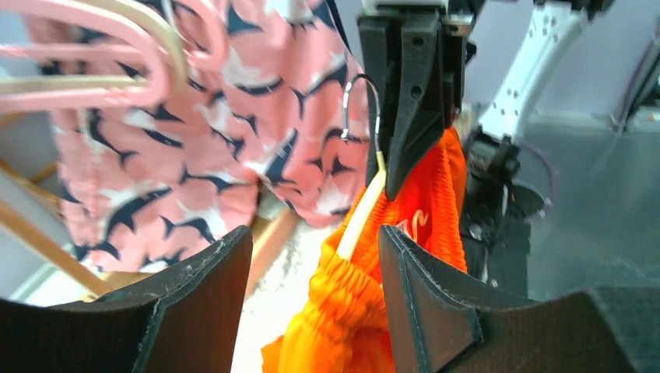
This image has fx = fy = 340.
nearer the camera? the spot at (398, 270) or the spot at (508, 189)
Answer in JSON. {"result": "spot at (398, 270)"}
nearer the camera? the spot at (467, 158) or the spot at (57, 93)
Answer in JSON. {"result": "spot at (57, 93)"}
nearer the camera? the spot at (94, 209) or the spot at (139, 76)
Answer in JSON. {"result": "spot at (139, 76)"}
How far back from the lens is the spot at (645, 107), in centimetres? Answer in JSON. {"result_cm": 73.4}
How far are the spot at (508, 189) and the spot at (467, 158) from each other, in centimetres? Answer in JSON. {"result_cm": 14.0}
